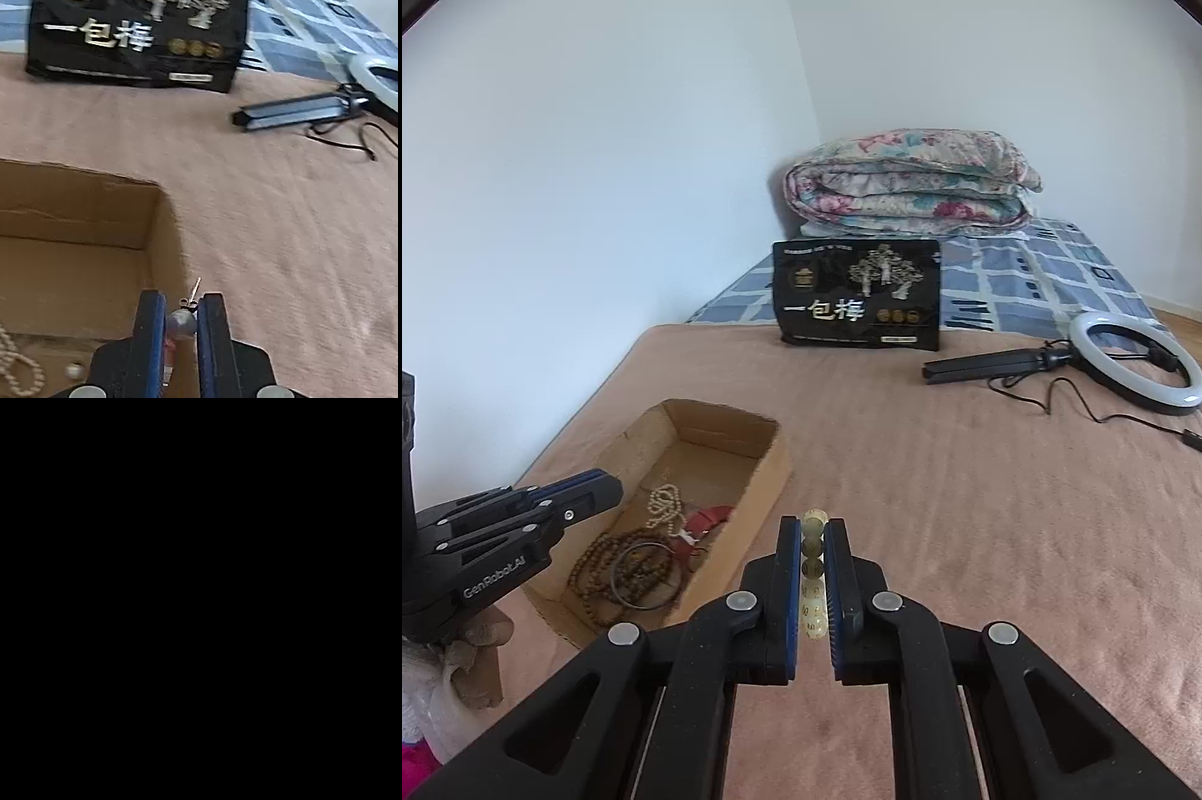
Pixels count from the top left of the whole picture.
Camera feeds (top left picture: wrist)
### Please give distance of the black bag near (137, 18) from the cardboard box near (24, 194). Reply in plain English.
Approximately 256 millimeters.

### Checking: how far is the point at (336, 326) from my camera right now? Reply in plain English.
It's about 322 millimeters away.

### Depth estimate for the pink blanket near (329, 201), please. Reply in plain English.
Depth: 428 millimeters.

